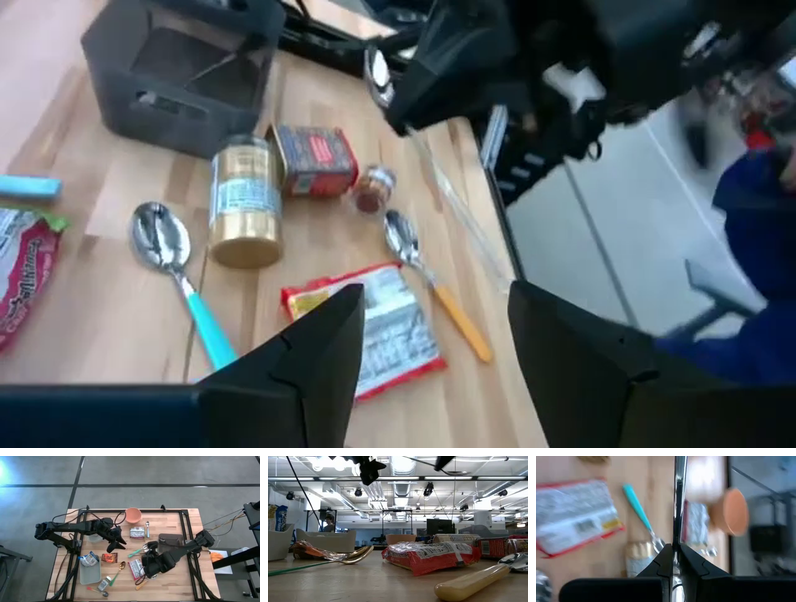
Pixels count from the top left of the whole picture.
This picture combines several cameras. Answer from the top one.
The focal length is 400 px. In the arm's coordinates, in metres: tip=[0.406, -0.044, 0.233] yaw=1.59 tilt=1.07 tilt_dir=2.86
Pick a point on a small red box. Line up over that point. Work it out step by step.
Small red box: pixel (314, 158)
Where the gripper would land: (253, 442)
Gap right in the picture ≈ -0.001 m
Gap up in the picture ≈ 0.248 m
Picture right, in the arm's axes = (cos(yaw), sin(yaw)) = (cos(1.59), sin(1.59)) = (-0.019, 1.000)
Picture up, in the arm's axes = (-sin(yaw), cos(yaw)) = (-1.000, -0.019)
Move = gap right · picture right + gap up · picture up = -0.001 · (-0.019, 1.000) + 0.248 · (-1.000, -0.019) = (-0.248, -0.006) m
Target = tip + move = (0.406, -0.044) + (-0.248, -0.006) = (0.158, -0.050) m
Distance to move = √((-0.248)² + (-0.006)²) = 0.248 m
Lined up before the move (within 0.02 m)? 0.248 ≥ 0.02, so no
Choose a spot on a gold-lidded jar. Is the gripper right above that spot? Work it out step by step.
Gold-lidded jar: pixel (243, 198)
Where the gripper would land: (253, 442)
Gap right in the picture ≈ -0.055 m
Gap up in the picture ≈ 0.165 m
Picture right, in the arm's axes = (cos(yaw), sin(yaw)) = (cos(1.59), sin(1.59)) = (-0.019, 1.000)
Picture up, in the arm's axes = (-sin(yaw), cos(yaw)) = (-1.000, -0.019)
Move = gap right · picture right + gap up · picture up = -0.055 · (-0.019, 1.000) + 0.165 · (-1.000, -0.019) = (-0.164, -0.058) m
Target = tip + move = (0.406, -0.044) + (-0.164, -0.058) = (0.242, -0.102) m
Distance to move = √((-0.164)² + (-0.058)²) = 0.174 m
Lined up (within 0.02 m)? 0.174 ≥ 0.02, so no
